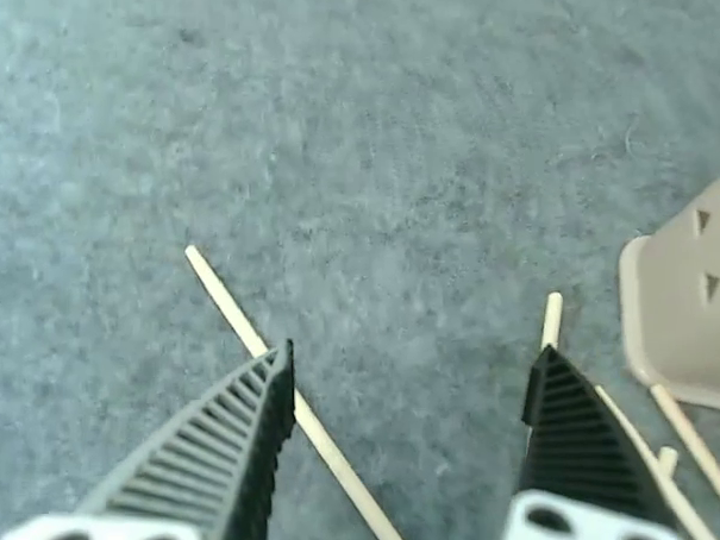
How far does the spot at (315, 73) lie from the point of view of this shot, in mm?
~261 mm.
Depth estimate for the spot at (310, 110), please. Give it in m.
~0.249 m.
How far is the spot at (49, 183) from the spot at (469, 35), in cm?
~21.6 cm.
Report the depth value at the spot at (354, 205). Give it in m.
~0.228 m.
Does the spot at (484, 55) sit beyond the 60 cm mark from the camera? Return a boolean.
False
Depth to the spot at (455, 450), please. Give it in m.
~0.187 m.
